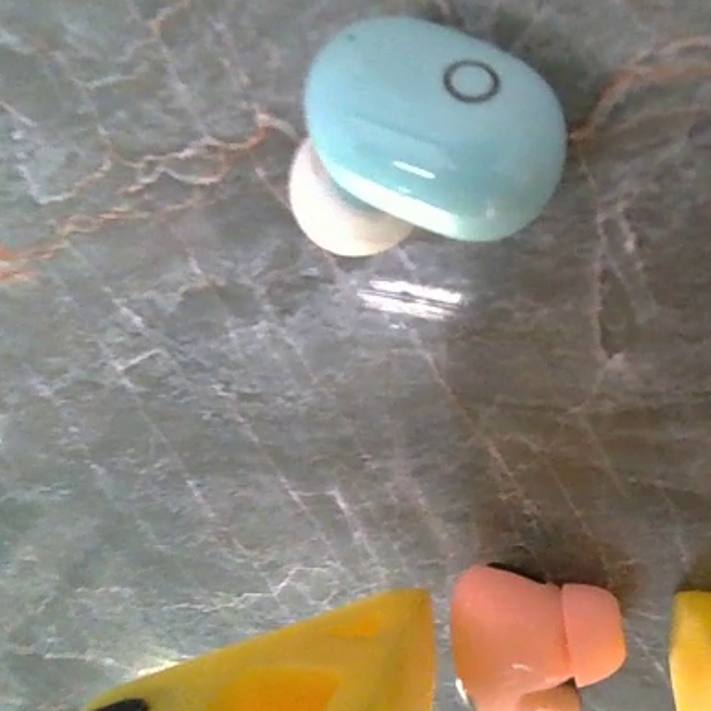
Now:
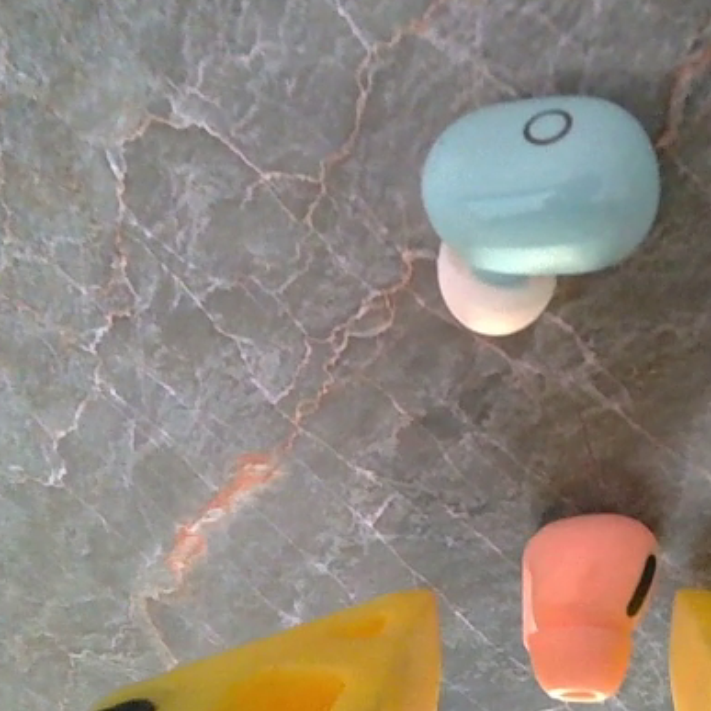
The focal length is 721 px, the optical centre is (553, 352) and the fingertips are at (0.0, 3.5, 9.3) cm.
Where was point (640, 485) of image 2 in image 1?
[422, 433]
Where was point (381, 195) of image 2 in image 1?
[254, 41]
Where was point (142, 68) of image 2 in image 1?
out of view
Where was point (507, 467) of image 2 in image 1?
[295, 369]
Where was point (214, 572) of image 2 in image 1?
out of view
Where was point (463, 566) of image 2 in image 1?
[212, 443]
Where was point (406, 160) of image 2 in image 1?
[299, 19]
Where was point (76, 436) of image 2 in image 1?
out of view
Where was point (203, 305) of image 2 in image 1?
out of view
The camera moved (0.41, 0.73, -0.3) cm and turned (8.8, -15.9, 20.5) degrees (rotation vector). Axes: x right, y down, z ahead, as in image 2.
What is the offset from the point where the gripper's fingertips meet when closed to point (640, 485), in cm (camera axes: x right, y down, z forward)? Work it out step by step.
Match in image 1: (422, 433)
Lens distortion: small
With the camera's turn undone = (422, 433) rotated by (-8.8, 15.9, -20.5) degrees = (677, 552)
Shift in y = 552 - 485 = 67 px
Pixels from centre = 552 - 352 = 200 px
Depth = (focal length * move down - pixels from centre * move ahead) / shift = (721 * 0.73 - 200 * (-0.3)) / 67 = (526.33 - (-60)) / 67 = 586.33 / 67 = 8.8 cm
Right of the camera = (x - centre x) * depth / focal length = (640 - 553) * 8.8 / 721 = 1.1 cm
Down from the camera = (y - centre y) * depth / focal length = (485 - 352) * 8.8 / 721 = 1.6 cm
From the fingertips = (right, down, depth) - fingertips = (1.1, 1.6, 8.8) - (0.0, 3.5, 9.3) = (1.1, -1.9, -0.5) cm
If I closed now, would that point be between the fingertips? no
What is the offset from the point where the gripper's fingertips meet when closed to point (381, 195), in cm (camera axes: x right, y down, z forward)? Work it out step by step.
Match in image 1: (254, 41)
Lens distortion: small
With the camera's turn undone = (254, 41) rotated by (-8.8, 15.9, -20.5) degrees = (414, 258)
Shift in y = 258 - 195 = 63 px
Pixels from centre = 258 - 352 = -94 px
Depth = (focal length * move down - pixels from centre * move ahead) / shift = (721 * 0.73 - (-94) * (-0.3)) / 63 = (526.33 - 28.2) / 63 = 498.13 / 63 = 7.9 cm
Right of the camera = (x - centre x) * depth / focal length = (381 - 553) * 7.9 / 721 = -1.9 cm
Down from the camera = (y - centre y) * depth / focal length = (195 - 352) * 7.9 / 721 = -1.7 cm
From the fingertips = (right, down, depth) - fingertips = (-1.9, -1.7, 7.9) - (0.0, 3.5, 9.3) = (-1.9, -5.2, -1.4) cm
If I closed now, would that point be between the fingertips? no
